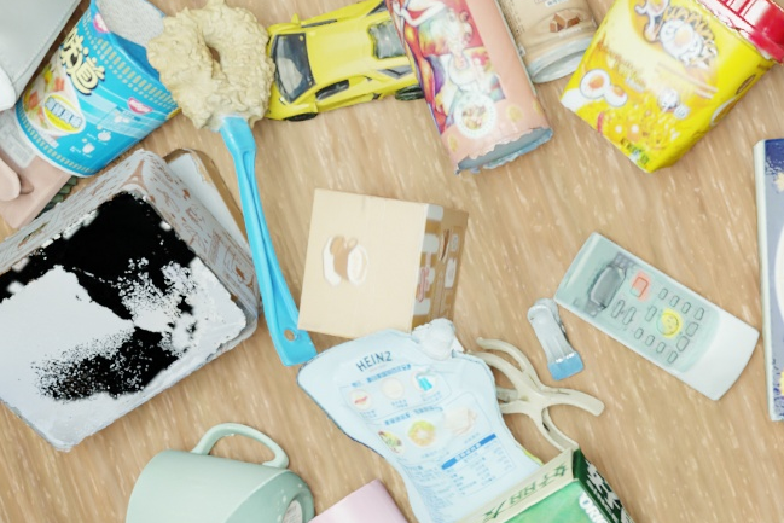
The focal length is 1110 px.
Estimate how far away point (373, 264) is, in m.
0.701
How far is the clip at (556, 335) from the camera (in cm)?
76.2
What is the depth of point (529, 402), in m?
0.733
